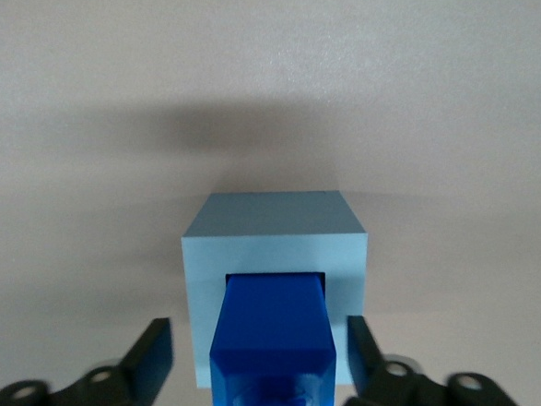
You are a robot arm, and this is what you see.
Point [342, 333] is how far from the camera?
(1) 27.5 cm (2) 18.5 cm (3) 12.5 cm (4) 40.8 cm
2
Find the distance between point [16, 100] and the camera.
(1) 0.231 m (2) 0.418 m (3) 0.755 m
1
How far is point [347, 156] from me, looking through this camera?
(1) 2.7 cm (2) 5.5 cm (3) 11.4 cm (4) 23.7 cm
4
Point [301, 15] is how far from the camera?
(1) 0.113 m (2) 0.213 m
2
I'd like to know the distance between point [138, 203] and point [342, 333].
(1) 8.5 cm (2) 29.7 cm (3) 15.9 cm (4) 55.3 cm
3
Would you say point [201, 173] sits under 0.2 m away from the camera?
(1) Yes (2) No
2
